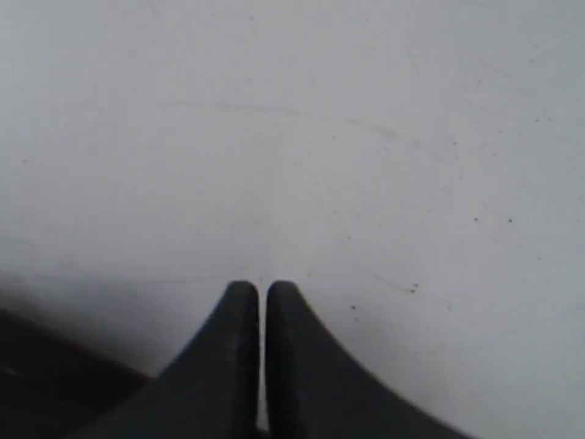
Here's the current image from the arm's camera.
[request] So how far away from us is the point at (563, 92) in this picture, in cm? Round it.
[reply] 14 centimeters
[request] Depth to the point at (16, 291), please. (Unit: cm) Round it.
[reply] 13 centimeters
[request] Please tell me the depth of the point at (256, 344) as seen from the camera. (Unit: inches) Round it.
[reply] 4 inches
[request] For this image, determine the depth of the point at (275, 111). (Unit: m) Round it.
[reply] 0.13 meters
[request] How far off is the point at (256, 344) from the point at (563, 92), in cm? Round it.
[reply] 10 centimeters
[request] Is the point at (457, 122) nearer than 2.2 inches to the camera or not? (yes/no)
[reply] No
